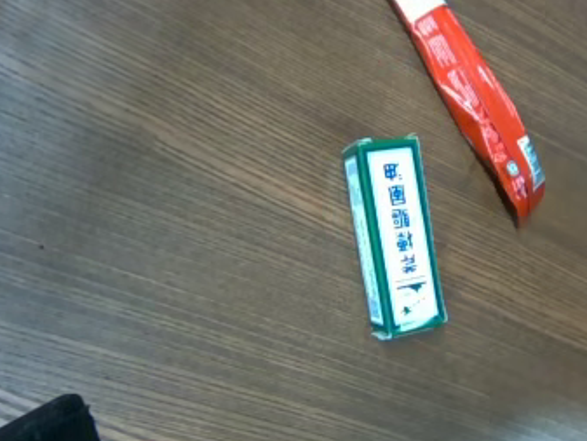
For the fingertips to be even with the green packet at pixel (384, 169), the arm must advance 18.4 centimeters.
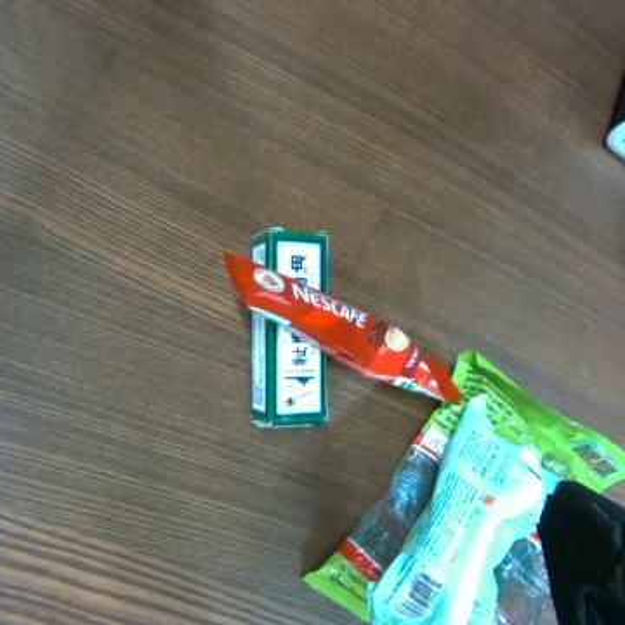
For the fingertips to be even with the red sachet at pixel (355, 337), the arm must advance 17.8 centimeters.
